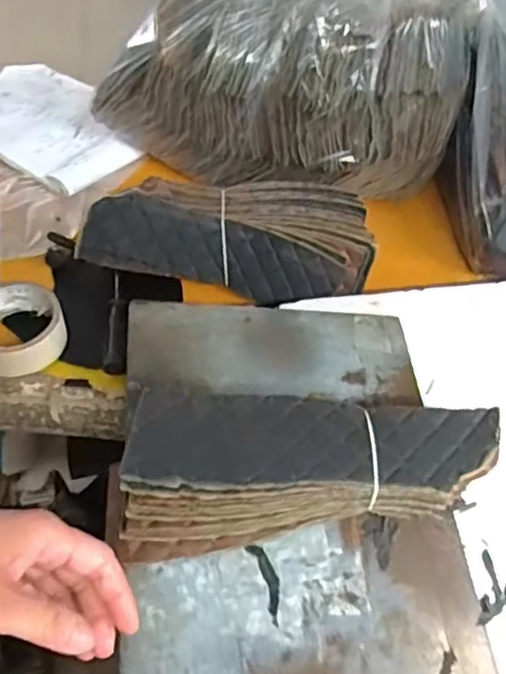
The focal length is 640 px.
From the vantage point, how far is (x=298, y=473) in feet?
1.443

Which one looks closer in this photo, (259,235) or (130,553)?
(130,553)

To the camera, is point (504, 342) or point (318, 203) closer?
point (504, 342)

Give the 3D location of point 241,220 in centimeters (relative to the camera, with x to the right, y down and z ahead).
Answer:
(-1.1, -11.9, 65.1)

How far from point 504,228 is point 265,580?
436mm

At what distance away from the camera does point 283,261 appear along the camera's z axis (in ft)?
2.115

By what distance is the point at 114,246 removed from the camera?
2.040ft

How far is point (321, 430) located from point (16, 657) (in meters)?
0.900

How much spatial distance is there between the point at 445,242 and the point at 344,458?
0.385 meters

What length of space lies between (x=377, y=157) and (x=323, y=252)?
14.7 centimetres

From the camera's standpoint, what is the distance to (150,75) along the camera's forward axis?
68.3cm

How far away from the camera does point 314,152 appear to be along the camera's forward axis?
2.287 feet

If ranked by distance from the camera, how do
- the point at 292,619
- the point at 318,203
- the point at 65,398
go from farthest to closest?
1. the point at 318,203
2. the point at 65,398
3. the point at 292,619

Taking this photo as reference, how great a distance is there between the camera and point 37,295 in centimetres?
61.8

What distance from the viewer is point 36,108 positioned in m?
0.845

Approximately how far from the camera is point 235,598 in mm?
443

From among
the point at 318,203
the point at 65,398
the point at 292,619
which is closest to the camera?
the point at 292,619

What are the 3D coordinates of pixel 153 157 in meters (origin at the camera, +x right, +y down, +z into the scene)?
(-0.123, -0.223, 0.790)

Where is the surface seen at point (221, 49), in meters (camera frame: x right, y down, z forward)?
(-0.032, -0.293, 0.646)

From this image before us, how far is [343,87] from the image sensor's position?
25.01 inches

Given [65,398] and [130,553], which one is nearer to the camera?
[130,553]

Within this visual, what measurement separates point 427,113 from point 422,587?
483 mm

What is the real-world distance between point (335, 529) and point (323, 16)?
1.551 feet
